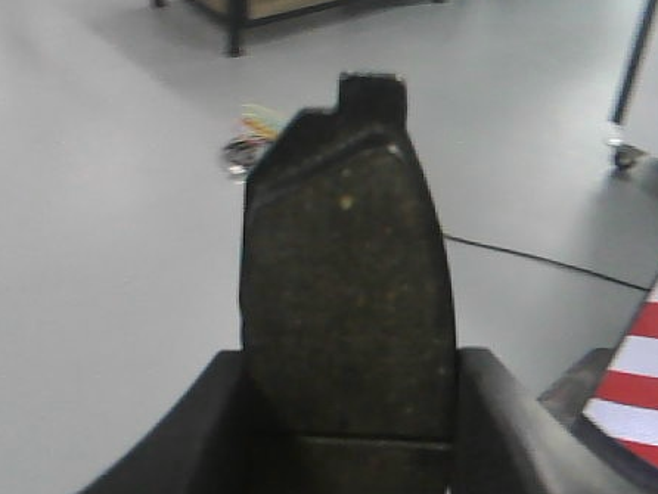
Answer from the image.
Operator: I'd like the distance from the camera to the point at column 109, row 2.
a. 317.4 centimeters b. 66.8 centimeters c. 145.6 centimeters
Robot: a
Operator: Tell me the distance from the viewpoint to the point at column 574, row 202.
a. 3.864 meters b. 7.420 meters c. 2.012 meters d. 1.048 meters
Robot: c
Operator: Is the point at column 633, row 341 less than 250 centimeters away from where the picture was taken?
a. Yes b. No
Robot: a
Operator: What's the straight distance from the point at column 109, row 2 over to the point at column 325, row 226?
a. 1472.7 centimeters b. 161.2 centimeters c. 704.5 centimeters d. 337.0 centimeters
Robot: d
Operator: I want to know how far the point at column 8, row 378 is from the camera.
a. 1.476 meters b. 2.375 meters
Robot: a
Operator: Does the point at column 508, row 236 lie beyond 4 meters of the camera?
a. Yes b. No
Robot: b
